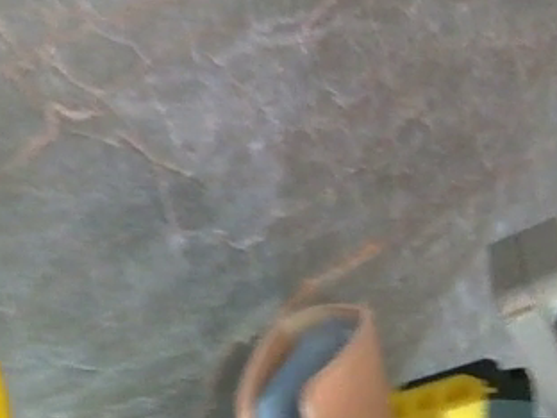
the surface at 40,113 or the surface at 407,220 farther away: surface at 407,220
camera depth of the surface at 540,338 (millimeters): 166
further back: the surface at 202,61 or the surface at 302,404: surface at 202,61
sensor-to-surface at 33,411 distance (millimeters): 194
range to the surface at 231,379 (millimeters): 236
